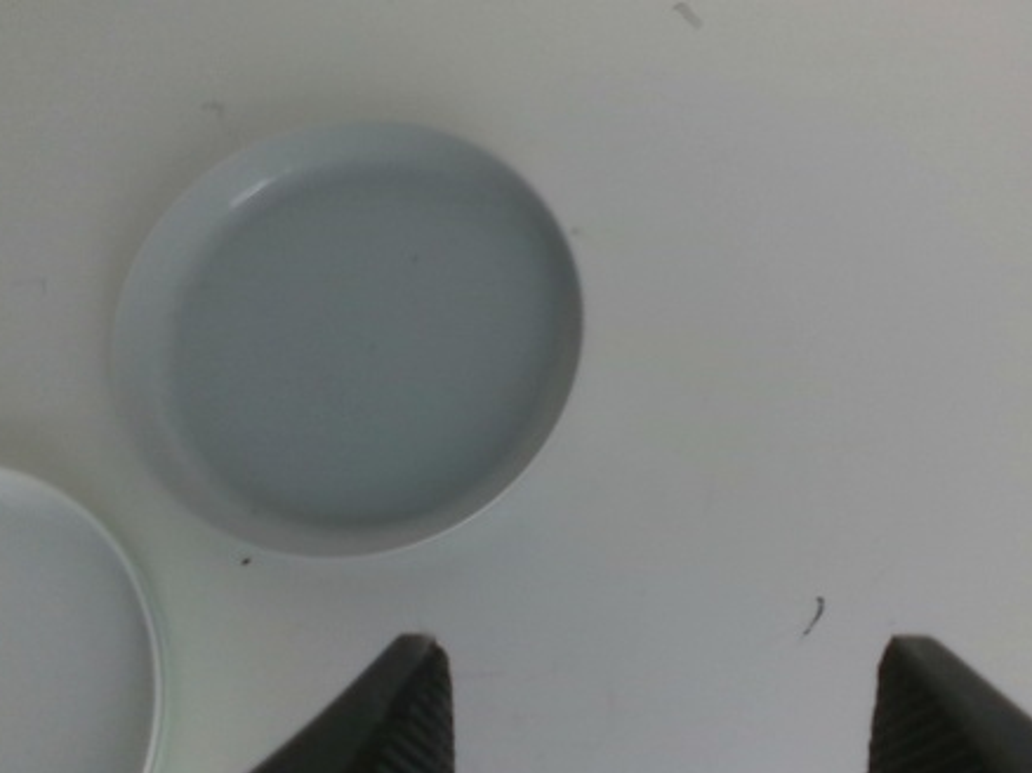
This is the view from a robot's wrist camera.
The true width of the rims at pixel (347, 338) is 18.2 centimeters.
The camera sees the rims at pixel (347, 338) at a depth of 43.1 centimeters.
